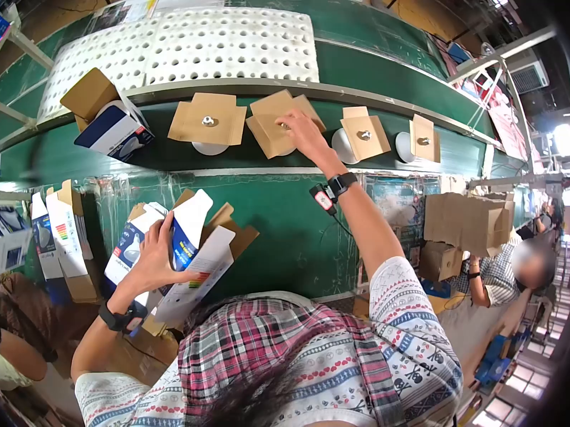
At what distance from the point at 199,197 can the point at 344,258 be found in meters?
0.484

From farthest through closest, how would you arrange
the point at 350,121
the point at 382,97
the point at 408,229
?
the point at 408,229
the point at 382,97
the point at 350,121

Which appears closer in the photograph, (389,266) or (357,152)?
(389,266)

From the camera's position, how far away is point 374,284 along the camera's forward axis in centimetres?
29.9

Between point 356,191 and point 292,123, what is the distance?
0.643ft

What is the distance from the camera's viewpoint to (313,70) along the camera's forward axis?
0.576 m

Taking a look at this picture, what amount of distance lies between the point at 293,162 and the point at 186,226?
0.376 meters

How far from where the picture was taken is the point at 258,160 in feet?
2.072

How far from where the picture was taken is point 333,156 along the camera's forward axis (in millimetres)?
414

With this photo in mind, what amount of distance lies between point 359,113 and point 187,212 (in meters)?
0.504

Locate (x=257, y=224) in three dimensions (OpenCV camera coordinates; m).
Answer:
(-0.075, 0.031, 0.603)

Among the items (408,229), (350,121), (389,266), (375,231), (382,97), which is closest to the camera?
(389,266)

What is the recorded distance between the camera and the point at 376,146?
566 mm

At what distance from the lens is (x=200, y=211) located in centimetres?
34.6

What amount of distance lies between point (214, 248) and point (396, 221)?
1.975 ft

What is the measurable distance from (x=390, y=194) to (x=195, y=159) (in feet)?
2.158

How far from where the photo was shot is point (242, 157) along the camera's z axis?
0.638 metres

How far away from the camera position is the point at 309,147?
1.384 feet

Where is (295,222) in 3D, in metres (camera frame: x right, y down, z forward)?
(0.028, 0.025, 0.620)

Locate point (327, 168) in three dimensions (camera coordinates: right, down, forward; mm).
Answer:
(83, -85, 408)

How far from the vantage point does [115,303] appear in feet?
0.800

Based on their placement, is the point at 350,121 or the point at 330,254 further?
the point at 330,254
